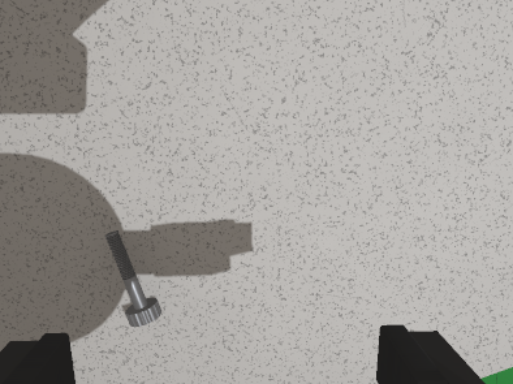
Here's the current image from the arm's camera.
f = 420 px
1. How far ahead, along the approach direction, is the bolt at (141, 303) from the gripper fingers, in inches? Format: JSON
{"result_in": 4.7}
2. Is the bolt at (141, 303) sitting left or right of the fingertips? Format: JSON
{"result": "left"}
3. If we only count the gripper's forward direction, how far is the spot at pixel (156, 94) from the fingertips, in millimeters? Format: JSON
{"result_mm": 134}
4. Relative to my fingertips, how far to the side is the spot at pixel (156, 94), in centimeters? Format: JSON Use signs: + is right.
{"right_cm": -3.9}
